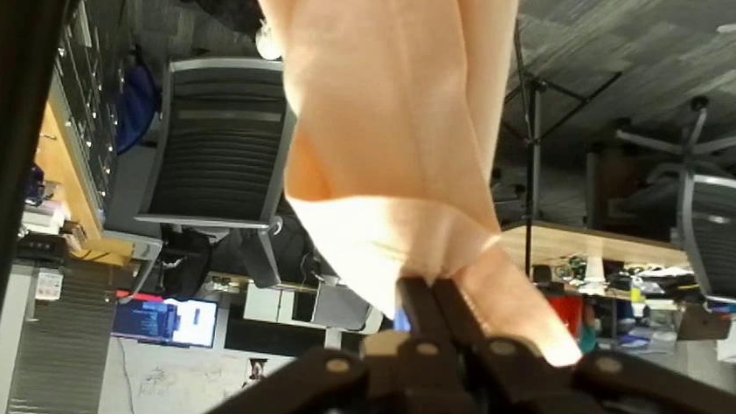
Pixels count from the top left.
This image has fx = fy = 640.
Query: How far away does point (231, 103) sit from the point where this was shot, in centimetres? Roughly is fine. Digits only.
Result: 207
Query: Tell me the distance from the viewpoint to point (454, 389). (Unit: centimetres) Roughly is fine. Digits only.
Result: 11
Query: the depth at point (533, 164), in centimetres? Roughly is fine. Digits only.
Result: 270
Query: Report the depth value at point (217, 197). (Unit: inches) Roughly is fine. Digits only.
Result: 76
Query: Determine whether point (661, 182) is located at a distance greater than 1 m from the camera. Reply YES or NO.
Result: YES
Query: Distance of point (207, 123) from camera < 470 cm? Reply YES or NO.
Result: YES
